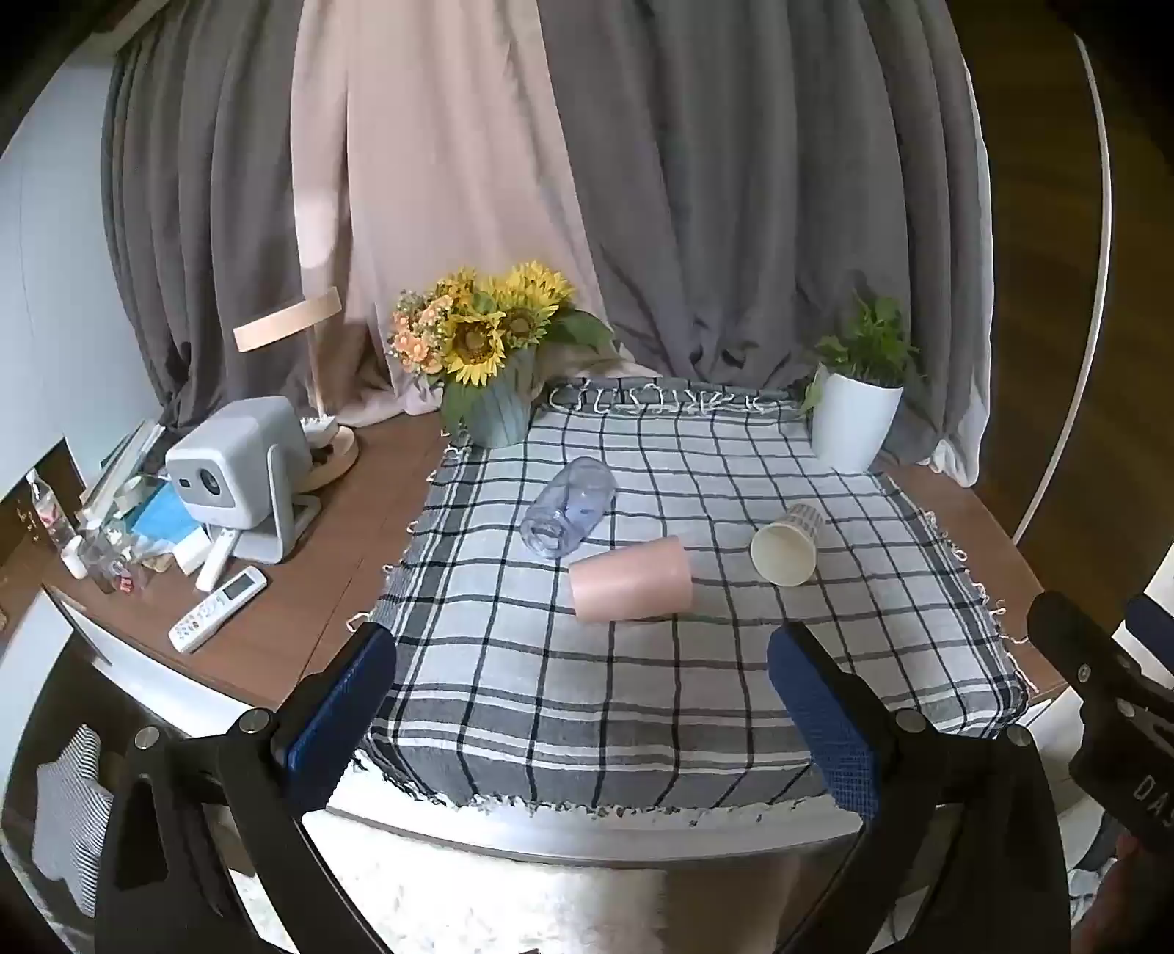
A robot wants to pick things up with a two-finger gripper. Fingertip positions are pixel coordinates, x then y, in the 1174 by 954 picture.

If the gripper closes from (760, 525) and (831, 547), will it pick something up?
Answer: Yes

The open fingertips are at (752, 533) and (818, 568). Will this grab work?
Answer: Yes

